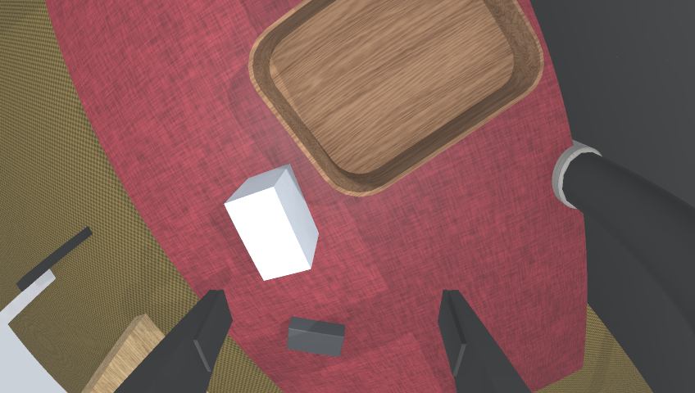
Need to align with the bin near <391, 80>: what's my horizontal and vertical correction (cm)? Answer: 4.9 cm to the right; 7.1 cm up
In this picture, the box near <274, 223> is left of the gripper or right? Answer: left
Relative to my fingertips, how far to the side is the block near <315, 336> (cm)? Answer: 4.7 cm to the left
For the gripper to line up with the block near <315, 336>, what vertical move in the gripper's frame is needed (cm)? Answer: 28.7 cm down
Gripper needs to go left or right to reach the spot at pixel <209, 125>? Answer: left
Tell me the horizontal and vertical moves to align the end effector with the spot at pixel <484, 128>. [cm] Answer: 16.7 cm to the right; 2.0 cm up
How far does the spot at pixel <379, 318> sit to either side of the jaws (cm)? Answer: 5.0 cm to the right
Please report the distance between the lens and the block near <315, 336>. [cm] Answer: approximately 45.9 cm
